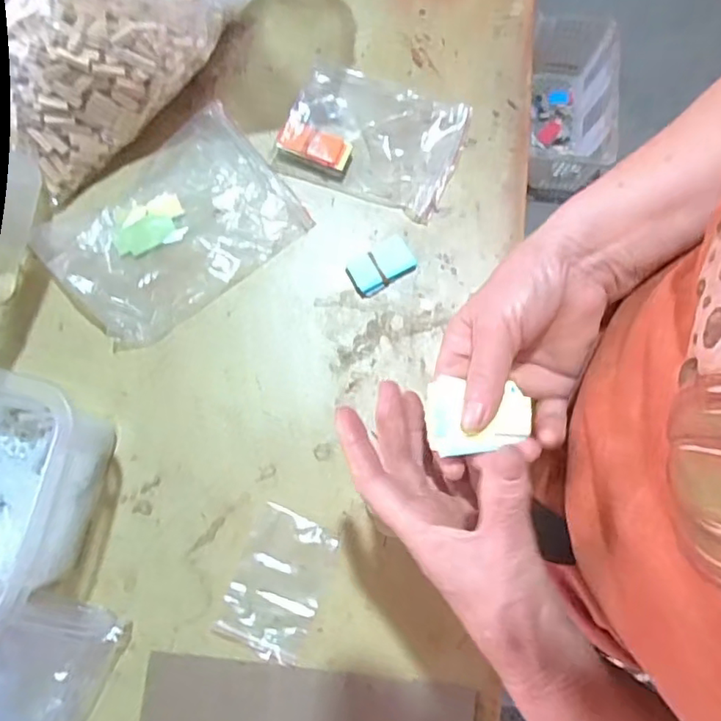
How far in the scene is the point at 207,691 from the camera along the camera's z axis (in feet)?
1.662

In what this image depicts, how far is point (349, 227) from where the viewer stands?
58.1 cm

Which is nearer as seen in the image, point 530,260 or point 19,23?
point 530,260

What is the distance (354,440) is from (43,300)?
40.2 centimetres

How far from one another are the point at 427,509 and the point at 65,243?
1.422 feet

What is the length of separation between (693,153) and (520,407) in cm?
15.9

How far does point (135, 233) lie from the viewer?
556 millimetres

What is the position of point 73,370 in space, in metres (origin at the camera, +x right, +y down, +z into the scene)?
(-0.273, 0.009, 0.559)

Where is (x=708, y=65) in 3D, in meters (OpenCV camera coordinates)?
(0.804, -0.680, 1.359)

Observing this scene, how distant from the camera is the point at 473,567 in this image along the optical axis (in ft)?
0.944

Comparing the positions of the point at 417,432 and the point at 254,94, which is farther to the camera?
the point at 254,94

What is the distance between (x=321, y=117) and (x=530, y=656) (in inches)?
20.14

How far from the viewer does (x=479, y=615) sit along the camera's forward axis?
0.941 ft

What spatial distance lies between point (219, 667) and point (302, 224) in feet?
1.352

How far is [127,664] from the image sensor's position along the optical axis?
20.16 inches

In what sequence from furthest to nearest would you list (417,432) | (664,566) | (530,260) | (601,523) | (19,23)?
1. (19,23)
2. (417,432)
3. (530,260)
4. (601,523)
5. (664,566)

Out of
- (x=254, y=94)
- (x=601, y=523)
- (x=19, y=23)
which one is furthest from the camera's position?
(x=254, y=94)

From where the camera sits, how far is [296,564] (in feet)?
1.724

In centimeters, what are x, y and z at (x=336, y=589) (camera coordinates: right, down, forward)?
(-2.1, 20.2, 52.0)

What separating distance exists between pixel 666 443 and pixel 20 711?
1.733 feet

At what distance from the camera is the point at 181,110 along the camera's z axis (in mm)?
601

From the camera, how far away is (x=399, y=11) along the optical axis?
2.048ft

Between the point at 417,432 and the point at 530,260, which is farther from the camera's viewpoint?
the point at 417,432
